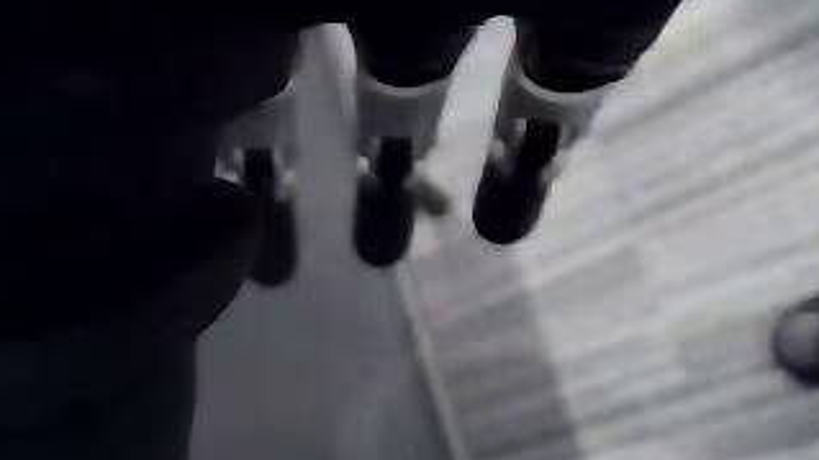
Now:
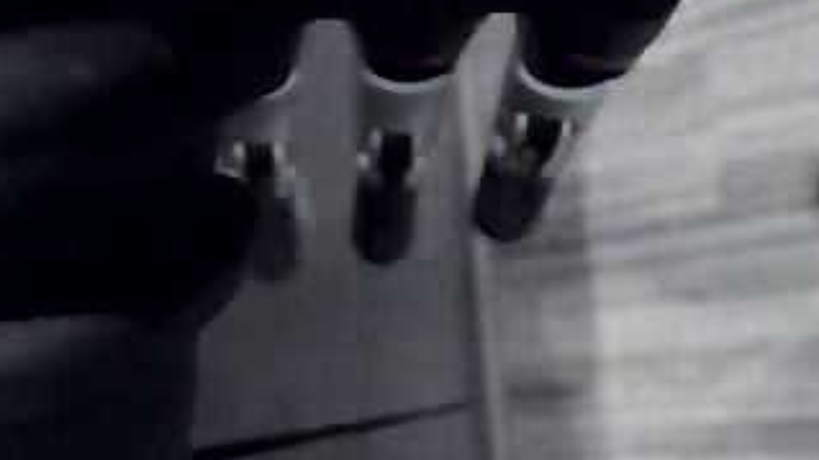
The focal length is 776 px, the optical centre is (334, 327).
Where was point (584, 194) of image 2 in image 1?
[558, 384]
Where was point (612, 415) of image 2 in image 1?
out of view
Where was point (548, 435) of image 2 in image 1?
out of view
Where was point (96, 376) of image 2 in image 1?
on the gripper
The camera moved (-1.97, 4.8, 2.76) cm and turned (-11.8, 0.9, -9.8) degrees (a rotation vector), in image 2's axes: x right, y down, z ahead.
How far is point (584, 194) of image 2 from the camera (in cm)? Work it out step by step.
Same point in image 1: (558, 384)
Lens distortion: small
With the camera's turn undone = (558, 384) rotated by (11.8, -0.9, 9.8) degrees = (546, 261)
Parallax in y = 261 - 194 = 67 px
Pixels from centre = 261 - 327 = -66 px
Depth = (focal length × move down - pixels from centre × move ahead) / parallax = (776 × 4.8 - (-66) × 2.76) / 67 = (3724.8 - (-182.16)) / 67 = 3906.96 / 67 = 58.3 cm
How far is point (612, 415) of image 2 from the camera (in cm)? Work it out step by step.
Same point in image 1: out of view, so can't triangulate
Depth by eye ≈ 58.5 cm
